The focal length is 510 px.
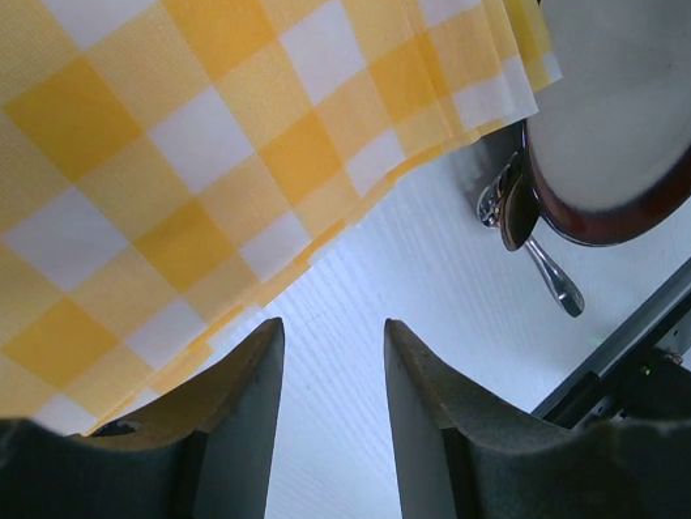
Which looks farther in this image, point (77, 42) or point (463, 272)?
point (463, 272)

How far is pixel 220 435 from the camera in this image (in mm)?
72

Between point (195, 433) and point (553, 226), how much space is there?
21.4 centimetres

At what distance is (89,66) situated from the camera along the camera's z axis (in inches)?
5.26

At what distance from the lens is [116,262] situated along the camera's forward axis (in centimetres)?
16.0

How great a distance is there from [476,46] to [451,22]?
0.013 m

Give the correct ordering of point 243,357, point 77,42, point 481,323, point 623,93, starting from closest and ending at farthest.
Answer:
1. point 243,357
2. point 77,42
3. point 623,93
4. point 481,323

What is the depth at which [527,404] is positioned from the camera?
0.381 metres

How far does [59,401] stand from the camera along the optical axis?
0.168 metres

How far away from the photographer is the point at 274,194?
181mm

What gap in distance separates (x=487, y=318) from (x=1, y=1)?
0.263 meters

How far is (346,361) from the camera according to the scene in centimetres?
24.9

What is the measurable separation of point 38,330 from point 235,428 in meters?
0.107

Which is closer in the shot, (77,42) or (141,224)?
(77,42)

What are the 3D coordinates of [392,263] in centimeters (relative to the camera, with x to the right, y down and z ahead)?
(2.1, 0.2, 23.7)

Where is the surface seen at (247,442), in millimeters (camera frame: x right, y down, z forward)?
(-18, 34, 92)

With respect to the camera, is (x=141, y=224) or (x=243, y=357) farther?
(x=141, y=224)

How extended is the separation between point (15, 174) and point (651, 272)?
421mm

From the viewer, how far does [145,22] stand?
0.448 ft

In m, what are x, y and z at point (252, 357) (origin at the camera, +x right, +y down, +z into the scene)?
(-0.020, 0.021, 0.106)

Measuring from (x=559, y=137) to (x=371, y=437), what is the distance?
18.6 cm

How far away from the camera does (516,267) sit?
0.291 m

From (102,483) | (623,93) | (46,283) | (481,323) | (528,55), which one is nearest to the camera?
(102,483)
